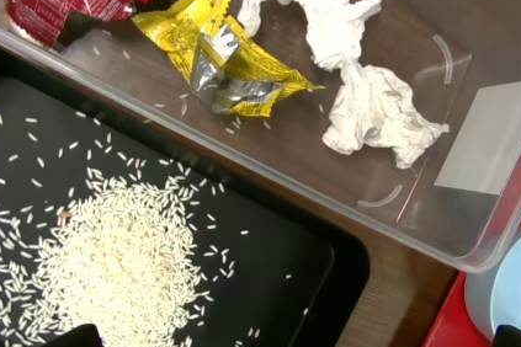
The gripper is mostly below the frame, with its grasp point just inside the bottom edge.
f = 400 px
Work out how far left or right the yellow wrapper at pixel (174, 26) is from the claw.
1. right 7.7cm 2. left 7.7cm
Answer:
2.
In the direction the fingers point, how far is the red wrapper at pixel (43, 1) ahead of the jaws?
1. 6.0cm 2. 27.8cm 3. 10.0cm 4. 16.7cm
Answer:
4.
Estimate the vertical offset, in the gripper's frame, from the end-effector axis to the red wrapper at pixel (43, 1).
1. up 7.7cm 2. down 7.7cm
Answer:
1.
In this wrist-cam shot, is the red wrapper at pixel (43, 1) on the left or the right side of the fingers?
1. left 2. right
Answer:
1.
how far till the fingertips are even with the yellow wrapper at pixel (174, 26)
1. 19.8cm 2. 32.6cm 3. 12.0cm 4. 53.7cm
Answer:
1.
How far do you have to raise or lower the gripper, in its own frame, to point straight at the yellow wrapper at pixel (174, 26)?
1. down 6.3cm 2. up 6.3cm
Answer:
2.
